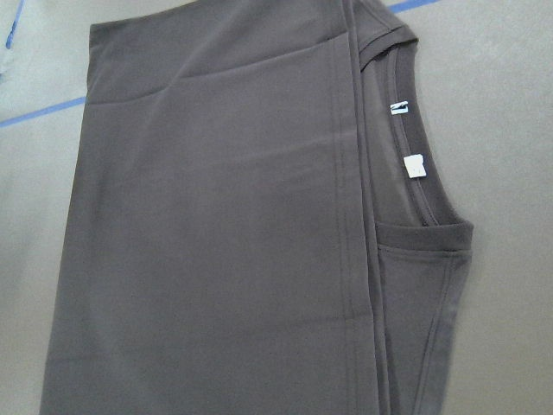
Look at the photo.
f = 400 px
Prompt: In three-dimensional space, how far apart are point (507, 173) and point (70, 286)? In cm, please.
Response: 40.4 cm

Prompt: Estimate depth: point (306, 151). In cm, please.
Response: 34.8 cm

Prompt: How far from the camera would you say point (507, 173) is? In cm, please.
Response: 28.0 cm

